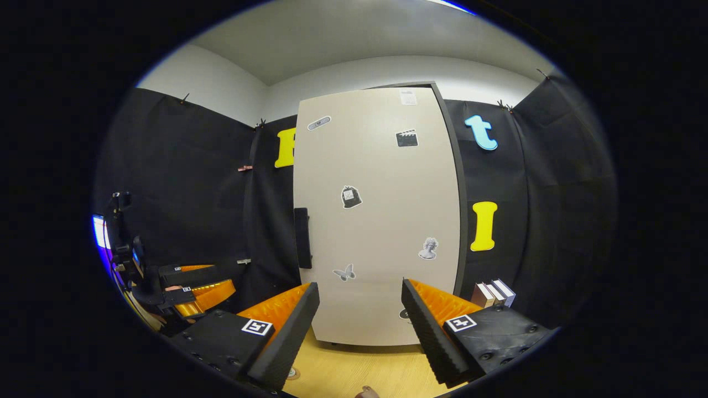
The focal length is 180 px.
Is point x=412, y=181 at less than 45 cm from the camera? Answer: Yes.
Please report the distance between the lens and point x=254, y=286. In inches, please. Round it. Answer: 35 in.
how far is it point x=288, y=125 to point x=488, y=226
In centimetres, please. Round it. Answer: 147 cm.
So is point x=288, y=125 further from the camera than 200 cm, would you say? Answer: No.
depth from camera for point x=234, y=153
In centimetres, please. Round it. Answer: 100 cm.
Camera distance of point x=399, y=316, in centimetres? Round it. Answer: 34 cm.
